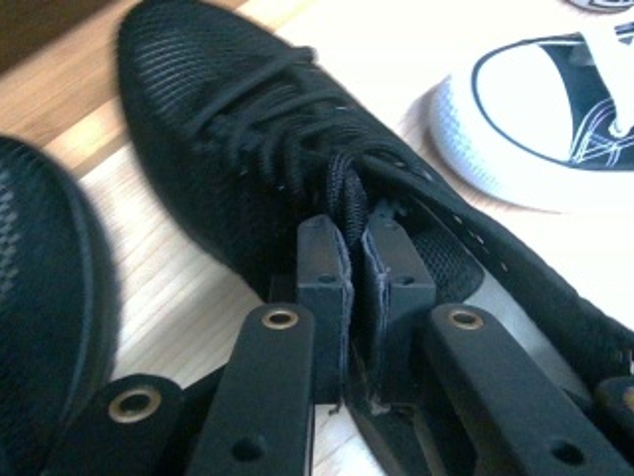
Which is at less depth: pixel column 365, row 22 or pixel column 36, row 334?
Pixel column 36, row 334.
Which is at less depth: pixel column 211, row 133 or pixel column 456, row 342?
Pixel column 456, row 342.
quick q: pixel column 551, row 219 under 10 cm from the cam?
Nope.
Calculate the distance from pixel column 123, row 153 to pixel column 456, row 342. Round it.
About 21 cm.
